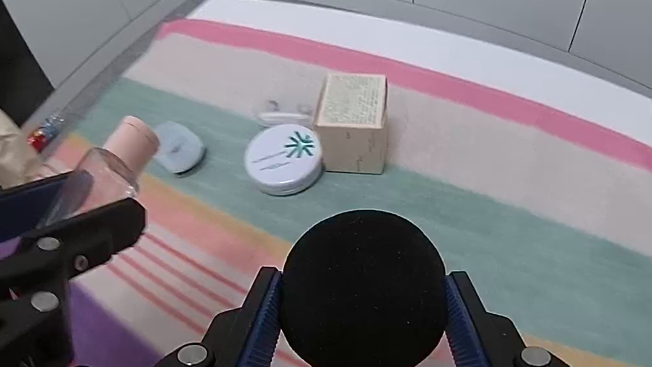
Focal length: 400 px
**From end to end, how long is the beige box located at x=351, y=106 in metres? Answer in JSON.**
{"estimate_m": 0.068}

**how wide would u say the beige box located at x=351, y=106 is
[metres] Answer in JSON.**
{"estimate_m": 0.045}

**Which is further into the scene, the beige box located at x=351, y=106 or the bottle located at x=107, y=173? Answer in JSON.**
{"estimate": "beige box"}

